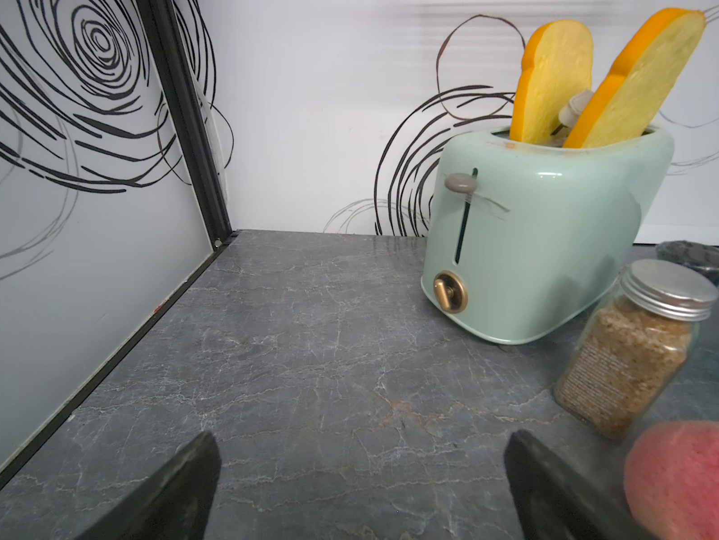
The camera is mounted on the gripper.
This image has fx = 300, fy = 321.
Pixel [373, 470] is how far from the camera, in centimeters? 20.7 cm.
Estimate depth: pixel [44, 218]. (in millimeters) 284 mm.
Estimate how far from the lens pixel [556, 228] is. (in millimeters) 221 mm.
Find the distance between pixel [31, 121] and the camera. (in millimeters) 274 mm.
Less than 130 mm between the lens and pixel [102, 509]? No.
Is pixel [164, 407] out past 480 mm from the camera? No.
